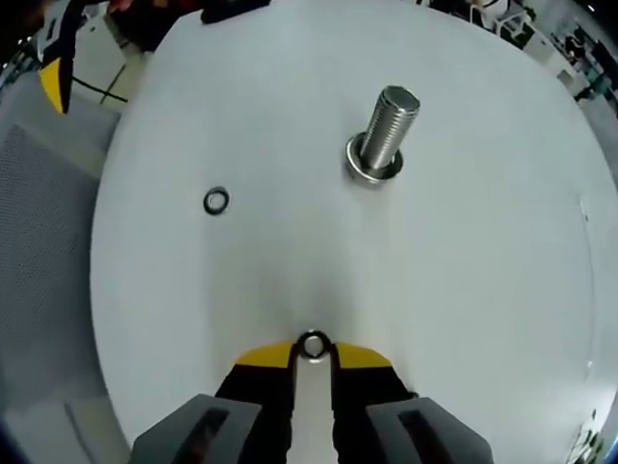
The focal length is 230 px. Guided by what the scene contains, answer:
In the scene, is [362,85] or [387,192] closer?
[387,192]

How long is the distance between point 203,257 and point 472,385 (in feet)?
0.68

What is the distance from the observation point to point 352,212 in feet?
0.47

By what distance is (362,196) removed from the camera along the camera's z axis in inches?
5.70

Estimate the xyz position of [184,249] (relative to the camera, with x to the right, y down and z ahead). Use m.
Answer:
(-0.079, 0.010, 0.135)

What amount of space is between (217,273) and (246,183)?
59 millimetres

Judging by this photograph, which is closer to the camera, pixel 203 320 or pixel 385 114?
pixel 385 114

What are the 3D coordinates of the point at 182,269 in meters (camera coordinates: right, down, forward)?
(-0.079, 0.023, 0.131)

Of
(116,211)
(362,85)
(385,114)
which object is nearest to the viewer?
(385,114)

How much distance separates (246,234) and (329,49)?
20.8 centimetres

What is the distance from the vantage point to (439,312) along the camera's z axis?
4.95 inches

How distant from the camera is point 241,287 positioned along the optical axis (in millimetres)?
129

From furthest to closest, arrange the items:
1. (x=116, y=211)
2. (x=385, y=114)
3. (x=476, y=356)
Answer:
(x=116, y=211) > (x=476, y=356) > (x=385, y=114)

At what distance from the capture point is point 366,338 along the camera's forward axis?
0.12 meters

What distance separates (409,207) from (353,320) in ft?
0.26

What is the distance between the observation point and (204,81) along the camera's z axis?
0.579ft

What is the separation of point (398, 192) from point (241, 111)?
134 millimetres

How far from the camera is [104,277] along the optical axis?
0.418ft

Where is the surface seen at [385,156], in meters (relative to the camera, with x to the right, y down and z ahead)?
(0.041, -0.041, 0.118)

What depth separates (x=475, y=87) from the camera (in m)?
0.19

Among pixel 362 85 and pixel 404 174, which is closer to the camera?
pixel 404 174

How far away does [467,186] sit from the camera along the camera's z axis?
0.15 meters

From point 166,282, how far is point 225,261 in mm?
45
